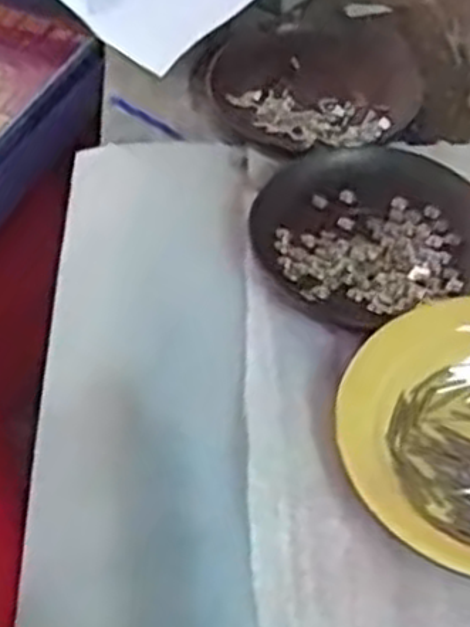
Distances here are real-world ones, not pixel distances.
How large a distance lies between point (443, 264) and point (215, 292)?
107 mm

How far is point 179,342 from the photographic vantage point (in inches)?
17.73

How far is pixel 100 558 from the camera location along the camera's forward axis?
38.3cm

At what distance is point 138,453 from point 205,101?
0.227m

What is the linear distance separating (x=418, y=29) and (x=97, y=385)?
1.026 ft

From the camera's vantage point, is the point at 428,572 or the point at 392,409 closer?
the point at 428,572

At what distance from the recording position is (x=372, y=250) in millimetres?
479

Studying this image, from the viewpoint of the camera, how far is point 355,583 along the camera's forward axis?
1.229ft

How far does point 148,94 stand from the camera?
1.871 feet

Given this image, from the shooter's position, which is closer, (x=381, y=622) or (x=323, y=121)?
(x=381, y=622)

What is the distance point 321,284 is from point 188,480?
4.55 inches

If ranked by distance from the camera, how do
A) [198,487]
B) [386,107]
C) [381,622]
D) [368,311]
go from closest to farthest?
[381,622]
[198,487]
[368,311]
[386,107]

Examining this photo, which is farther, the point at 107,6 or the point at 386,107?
the point at 107,6

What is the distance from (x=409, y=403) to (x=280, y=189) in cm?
13.6

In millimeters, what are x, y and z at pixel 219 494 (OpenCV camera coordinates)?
(-6, 70, 398)

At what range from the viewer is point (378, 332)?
440mm

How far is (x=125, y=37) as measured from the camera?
603 millimetres

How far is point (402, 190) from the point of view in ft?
1.642

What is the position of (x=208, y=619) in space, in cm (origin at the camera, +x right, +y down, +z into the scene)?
(-0.9, 10.8, 36.2)

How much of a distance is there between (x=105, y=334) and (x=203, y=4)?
0.823 feet

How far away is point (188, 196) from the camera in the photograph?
50.7 cm

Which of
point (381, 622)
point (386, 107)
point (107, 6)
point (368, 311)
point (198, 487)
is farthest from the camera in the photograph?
point (107, 6)

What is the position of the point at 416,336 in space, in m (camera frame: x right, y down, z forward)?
(0.079, 0.010, 0.440)
